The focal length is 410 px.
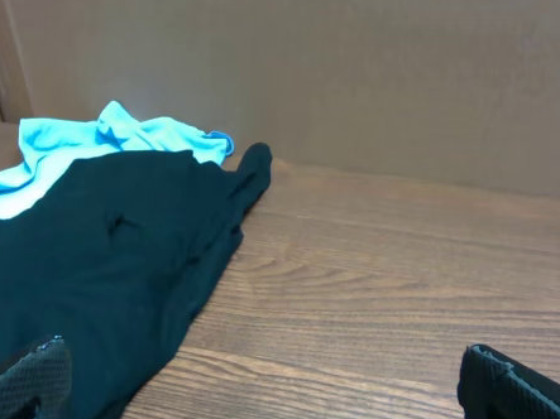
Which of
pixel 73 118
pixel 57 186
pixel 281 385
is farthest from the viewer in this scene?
pixel 73 118

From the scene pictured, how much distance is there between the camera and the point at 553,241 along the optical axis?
0.490 meters

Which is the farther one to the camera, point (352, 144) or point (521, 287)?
point (352, 144)

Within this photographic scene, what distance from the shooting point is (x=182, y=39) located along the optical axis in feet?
1.796

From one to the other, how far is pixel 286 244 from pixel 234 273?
0.242 ft

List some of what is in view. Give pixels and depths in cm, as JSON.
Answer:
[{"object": "brown wall", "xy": [369, 73], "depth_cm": 53.9}]

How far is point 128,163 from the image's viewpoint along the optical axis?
1.592 feet

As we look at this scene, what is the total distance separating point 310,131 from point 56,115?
1.312 ft

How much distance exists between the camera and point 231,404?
0.263 meters

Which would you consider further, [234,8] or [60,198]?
[234,8]

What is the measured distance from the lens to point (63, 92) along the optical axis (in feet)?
2.012

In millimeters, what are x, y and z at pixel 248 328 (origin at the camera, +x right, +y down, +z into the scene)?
(-25, 94, 322)

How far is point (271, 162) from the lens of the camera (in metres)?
0.569

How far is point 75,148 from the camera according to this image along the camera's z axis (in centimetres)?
55.5

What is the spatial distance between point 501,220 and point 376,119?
20.8 centimetres

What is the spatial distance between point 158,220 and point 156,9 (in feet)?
1.017

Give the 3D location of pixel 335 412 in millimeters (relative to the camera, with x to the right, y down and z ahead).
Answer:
(36, 133, 267)

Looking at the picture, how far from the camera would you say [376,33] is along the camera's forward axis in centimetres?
51.2
